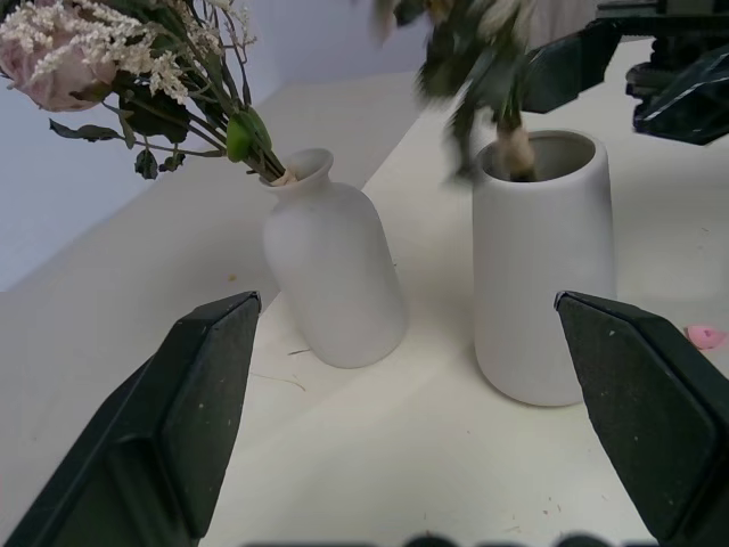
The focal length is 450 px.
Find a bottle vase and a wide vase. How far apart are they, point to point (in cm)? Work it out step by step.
Bottle vase: pixel (332, 274), depth ~ 26.5 cm
Wide vase: pixel (538, 274), depth ~ 20.2 cm
Difference across the image ~ 9.7 cm
Depth difference = 26.5 - 20.2 = 6.3 cm
Total distance = sqrt(difference across the image**2 + depth difference**2) = sqrt(9.7**2 + 6.3**2) = 11.6 cm
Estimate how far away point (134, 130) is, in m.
0.218
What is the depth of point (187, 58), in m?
0.200
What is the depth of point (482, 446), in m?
0.253
